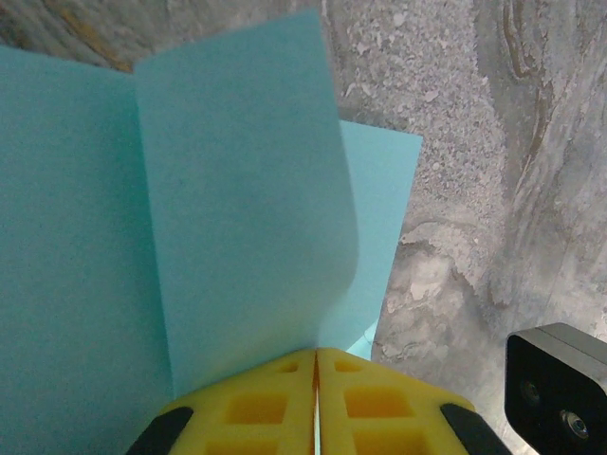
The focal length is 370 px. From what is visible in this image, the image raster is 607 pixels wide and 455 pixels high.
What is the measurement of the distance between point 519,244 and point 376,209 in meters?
0.12

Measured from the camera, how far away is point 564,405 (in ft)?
0.40

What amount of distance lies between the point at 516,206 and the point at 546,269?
0.291 ft

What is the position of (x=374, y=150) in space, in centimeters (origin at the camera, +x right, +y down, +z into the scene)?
(1.5, -1.8, 8.7)

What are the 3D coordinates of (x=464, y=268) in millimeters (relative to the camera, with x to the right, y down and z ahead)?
(59, 15, 141)

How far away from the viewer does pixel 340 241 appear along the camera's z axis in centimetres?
8.5

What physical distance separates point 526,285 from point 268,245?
0.19 metres

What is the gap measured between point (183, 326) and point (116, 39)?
0.149ft

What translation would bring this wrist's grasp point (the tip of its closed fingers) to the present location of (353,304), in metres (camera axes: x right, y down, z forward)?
(0.010, -0.015, 0.004)

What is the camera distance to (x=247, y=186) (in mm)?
64

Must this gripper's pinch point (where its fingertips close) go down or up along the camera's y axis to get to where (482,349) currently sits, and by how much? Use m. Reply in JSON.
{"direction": "down", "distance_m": 0.025}

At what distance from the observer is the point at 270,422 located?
0.07 metres

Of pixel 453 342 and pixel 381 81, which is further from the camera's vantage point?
pixel 453 342

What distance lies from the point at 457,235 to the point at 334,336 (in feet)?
0.20

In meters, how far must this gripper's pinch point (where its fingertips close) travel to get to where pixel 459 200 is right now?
0.07

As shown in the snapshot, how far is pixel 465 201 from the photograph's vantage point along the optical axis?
0.417 feet

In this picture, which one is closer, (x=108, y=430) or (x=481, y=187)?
(x=108, y=430)

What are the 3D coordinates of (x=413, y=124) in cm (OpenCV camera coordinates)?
(2.7, -2.7, 9.6)

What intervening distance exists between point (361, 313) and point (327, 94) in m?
0.06

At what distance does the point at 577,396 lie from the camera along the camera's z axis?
0.380 feet

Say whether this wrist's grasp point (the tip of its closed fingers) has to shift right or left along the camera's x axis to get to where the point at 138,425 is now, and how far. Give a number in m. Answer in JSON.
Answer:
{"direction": "left", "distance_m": 0.032}

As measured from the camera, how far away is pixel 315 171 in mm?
74

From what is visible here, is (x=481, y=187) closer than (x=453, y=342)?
Yes

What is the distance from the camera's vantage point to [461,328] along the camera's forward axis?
0.16 m

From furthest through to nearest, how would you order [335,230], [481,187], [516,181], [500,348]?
[500,348] > [516,181] > [481,187] > [335,230]

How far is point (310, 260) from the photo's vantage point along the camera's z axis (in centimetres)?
8.0

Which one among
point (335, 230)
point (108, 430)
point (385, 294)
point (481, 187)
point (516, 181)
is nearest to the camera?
point (108, 430)
